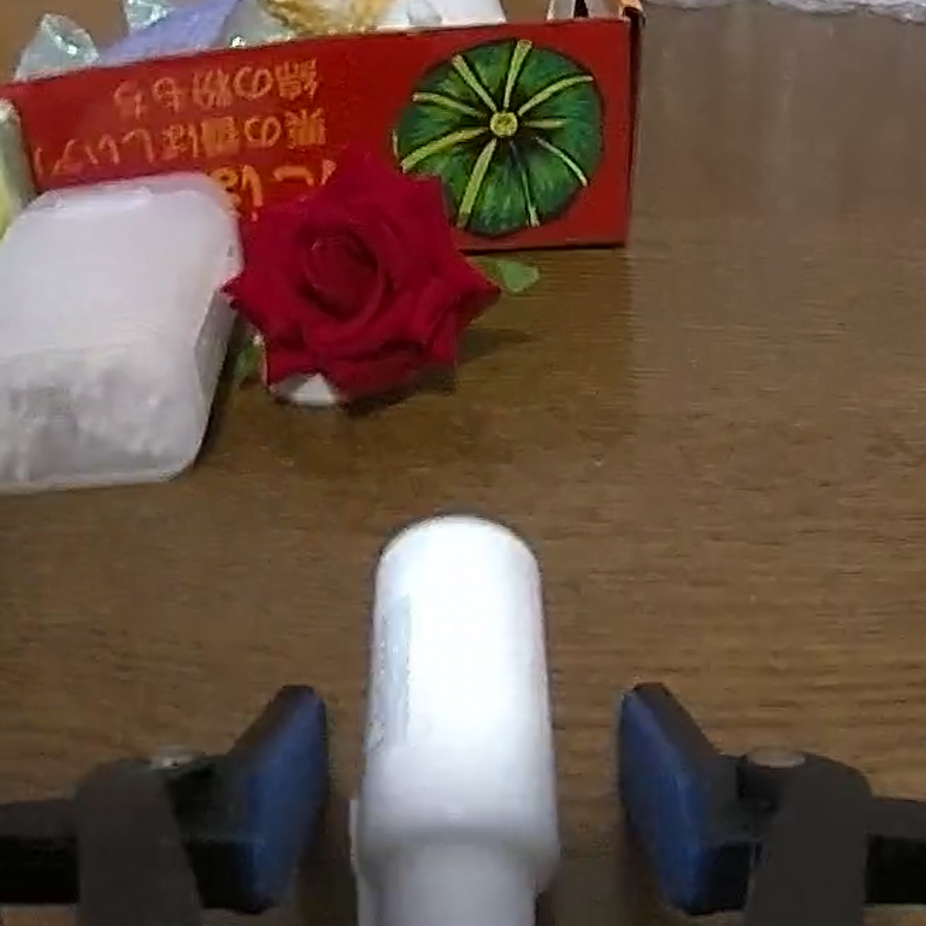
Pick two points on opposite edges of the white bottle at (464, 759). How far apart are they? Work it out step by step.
Physical size ≈ 2.3 cm
Endpoints: (365, 759), (555, 759)
Size in pixels = 555 - 365 = 190 px
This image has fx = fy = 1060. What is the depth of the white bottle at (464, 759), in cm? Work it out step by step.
Depth = focal length * physical size / size in pixels = 1060 * 2.3 / 190 = 12.8 cm
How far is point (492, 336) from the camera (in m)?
0.27
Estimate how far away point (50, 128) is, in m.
0.28
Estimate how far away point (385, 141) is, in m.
0.29
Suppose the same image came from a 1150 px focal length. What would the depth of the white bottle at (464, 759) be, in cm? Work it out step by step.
Depth = focal length * physical size / size in pixels = 1150 * 2.3 / 190 = 13.9 cm
